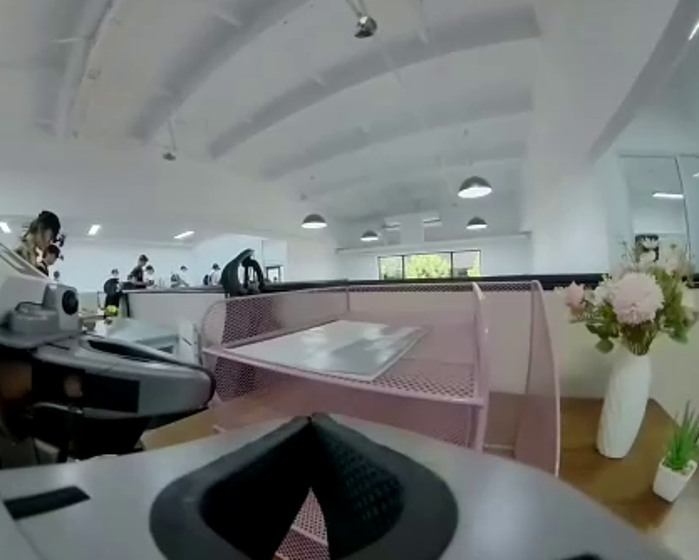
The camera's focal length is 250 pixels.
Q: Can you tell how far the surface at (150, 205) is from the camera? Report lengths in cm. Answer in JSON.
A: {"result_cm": 407.3}
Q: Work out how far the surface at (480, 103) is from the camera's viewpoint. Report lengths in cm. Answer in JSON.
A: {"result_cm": 326.6}
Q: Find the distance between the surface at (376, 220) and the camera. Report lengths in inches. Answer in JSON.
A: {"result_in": 256.3}
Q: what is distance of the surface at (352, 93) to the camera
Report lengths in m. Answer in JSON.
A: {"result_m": 3.212}
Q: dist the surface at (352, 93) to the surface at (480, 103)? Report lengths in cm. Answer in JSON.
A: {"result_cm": 191.9}
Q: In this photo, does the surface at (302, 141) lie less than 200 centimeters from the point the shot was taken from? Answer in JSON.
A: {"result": false}
